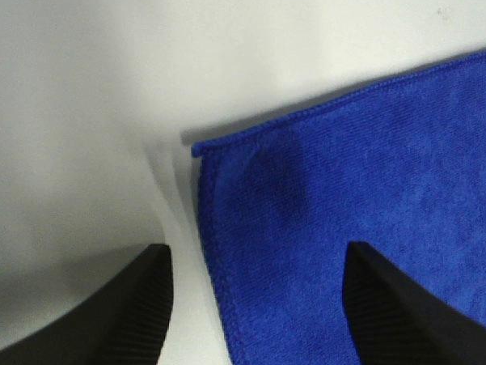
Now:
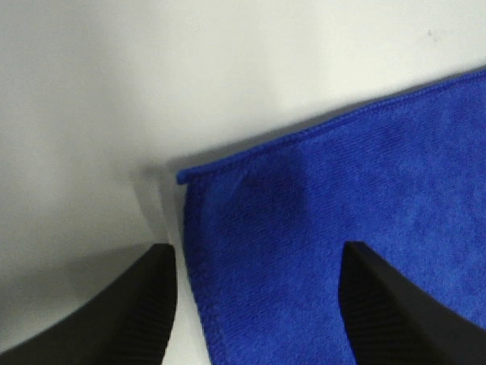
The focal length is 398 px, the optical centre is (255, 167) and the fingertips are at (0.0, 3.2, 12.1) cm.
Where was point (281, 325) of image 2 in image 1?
[291, 298]
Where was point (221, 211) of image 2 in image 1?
[234, 185]
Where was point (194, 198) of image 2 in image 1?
[208, 171]
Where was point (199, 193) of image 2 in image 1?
[213, 167]
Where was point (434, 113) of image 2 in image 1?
[443, 92]
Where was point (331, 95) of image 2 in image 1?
[341, 73]
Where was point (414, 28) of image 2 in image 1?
[424, 6]
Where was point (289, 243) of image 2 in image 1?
[299, 218]
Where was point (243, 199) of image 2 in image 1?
[255, 174]
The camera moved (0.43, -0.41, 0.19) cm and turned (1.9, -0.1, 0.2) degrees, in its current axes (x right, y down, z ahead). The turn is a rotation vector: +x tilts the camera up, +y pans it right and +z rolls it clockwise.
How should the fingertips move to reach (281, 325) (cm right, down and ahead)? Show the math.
Match in image 1: (291, 298)
Lens distortion: small, but the point shifts too little to triangulate reliably
Depth by eye ≈ 14.9 cm
Right of the camera = (x - centre x) * depth / focal length = (281 - 255) * 14.9 / 398 = 1.0 cm
Down from the camera = (y - centre y) * depth / focal length = (325 - 167) * 14.9 / 398 = 5.9 cm
Offset = (right, down, depth) - fingertips = (1.0, 5.9, 14.9) - (0.0, 3.2, 12.1) = (1.0, 2.7, 2.8) cm
Is that point where the fingertips would close? no
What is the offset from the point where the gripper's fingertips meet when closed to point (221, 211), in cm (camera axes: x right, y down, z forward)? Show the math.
Match in image 1: (234, 185)
Lens distortion: small
Corrected for the turn = (234, 185) rotated by (-1.9, 0.1, -0.2) degrees = (235, 198)
Shift in x = 235 - 221 = 14 px
Pixels from centre = 235 - 255 = -20 px
Depth = (focal length * move right - pixels from centre * move ahead) / shift = (398 * 0.43 - (-20) * 0.19) / 14 = (171.14 - (-3.8)) / 14 = 174.94 / 14 = 12.5 cm
Right of the camera = (x - centre x) * depth / focal length = (221 - 255) * 12.5 / 398 = -1.1 cm
Down from the camera = (y - centre y) * depth / focal length = (211 - 167) * 12.5 / 398 = 1.4 cm
Offset = (right, down, depth) - fingertips = (-1.1, 1.4, 12.5) - (0.0, 3.2, 12.1) = (-1.1, -1.8, 0.4) cm
Is that point where the fingertips would close? maybe
